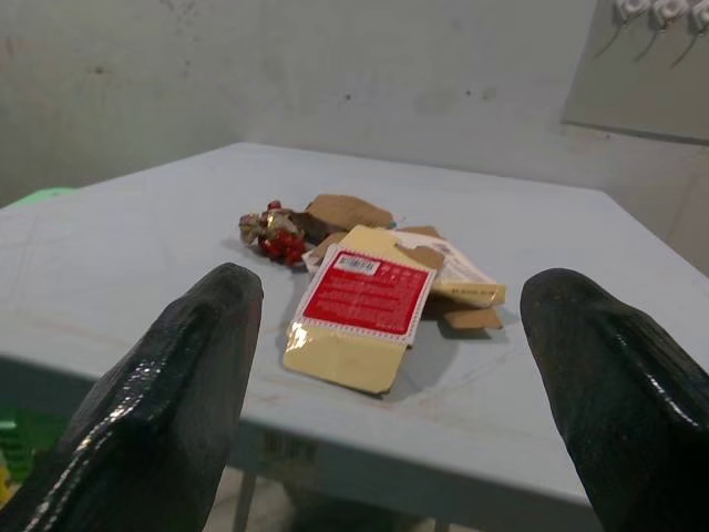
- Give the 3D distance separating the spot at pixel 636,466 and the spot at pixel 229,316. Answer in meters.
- 0.068 m
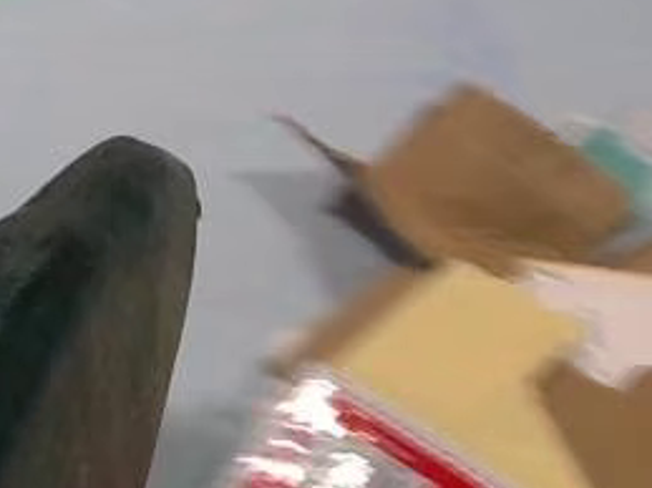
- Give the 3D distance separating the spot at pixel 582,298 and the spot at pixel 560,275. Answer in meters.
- 0.012 m
